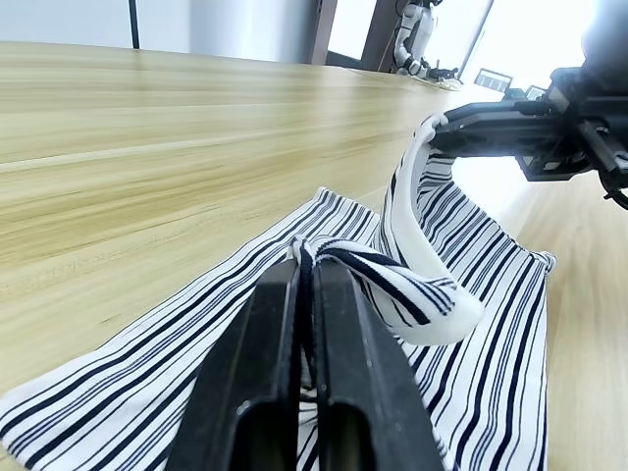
Measured from the camera, the spot at pixel (389,353) is 6 cm away.
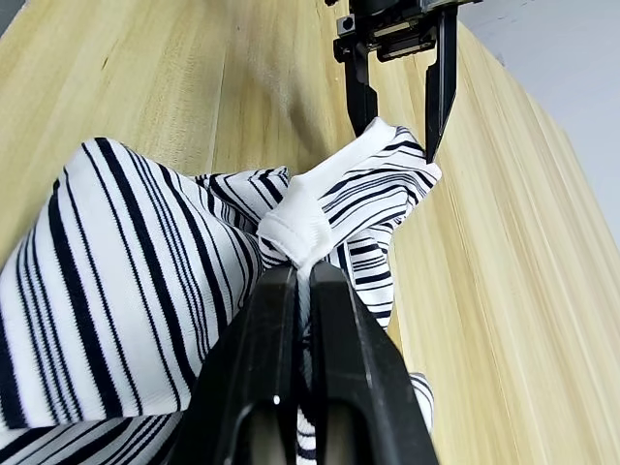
Measured from the camera, the spot at pixel (62,292) is 8 cm away.
